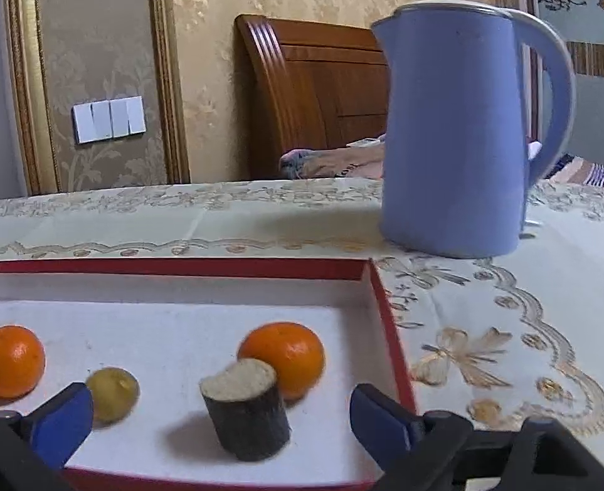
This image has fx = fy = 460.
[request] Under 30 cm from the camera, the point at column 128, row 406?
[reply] Yes.
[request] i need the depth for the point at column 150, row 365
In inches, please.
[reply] Roughly 10.1 in.
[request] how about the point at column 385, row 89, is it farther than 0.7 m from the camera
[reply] Yes.
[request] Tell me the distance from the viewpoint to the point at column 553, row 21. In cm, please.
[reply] The point at column 553, row 21 sits about 285.0 cm away.
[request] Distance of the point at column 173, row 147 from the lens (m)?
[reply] 1.131 m or so.
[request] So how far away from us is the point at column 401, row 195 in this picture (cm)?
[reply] The point at column 401, row 195 sits about 44.1 cm away.
